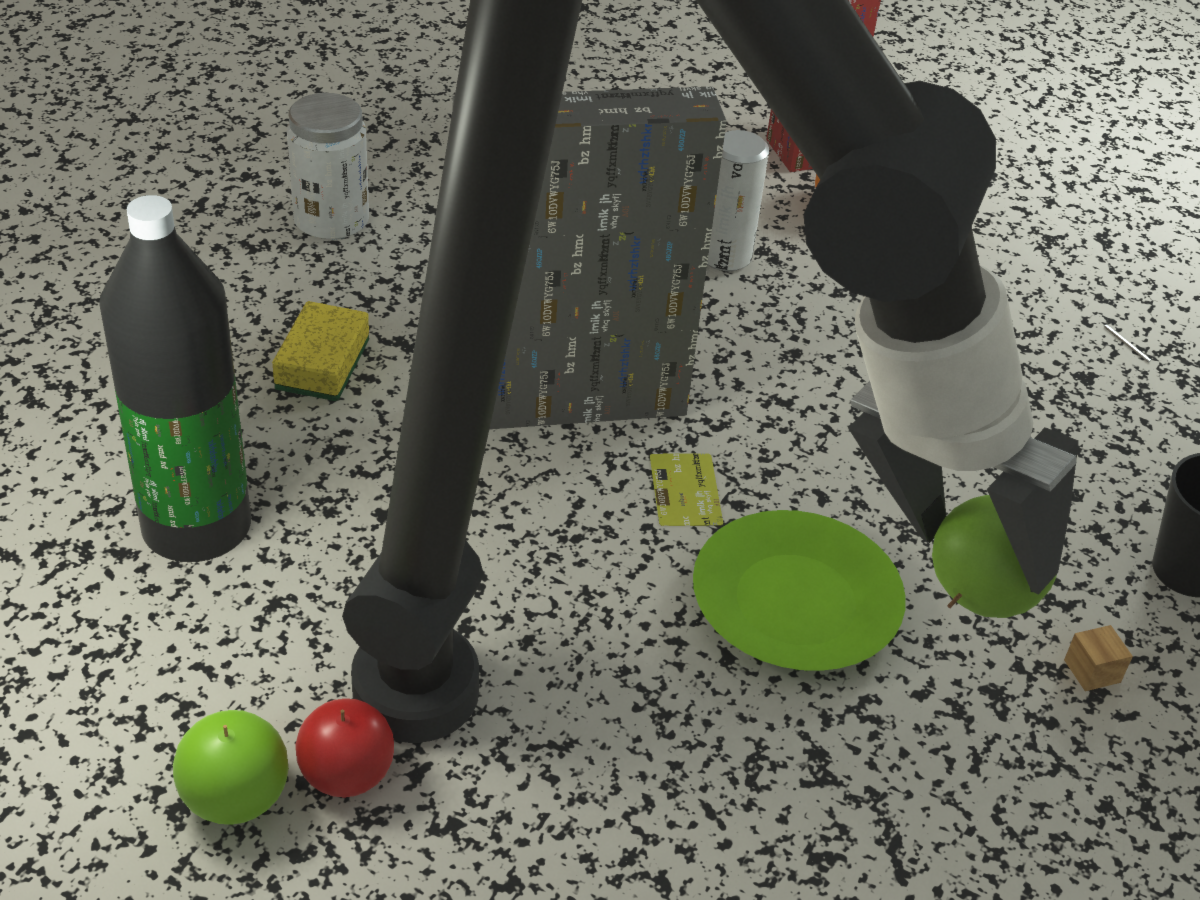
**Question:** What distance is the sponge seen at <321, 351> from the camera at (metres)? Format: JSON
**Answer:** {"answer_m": 1.47}

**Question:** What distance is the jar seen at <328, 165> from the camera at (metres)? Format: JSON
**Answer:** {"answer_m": 1.57}

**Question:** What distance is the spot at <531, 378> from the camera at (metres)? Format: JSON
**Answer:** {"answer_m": 1.42}

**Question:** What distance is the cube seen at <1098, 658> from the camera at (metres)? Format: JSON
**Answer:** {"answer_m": 1.27}

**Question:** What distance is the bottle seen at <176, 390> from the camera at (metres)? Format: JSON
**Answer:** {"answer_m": 1.20}

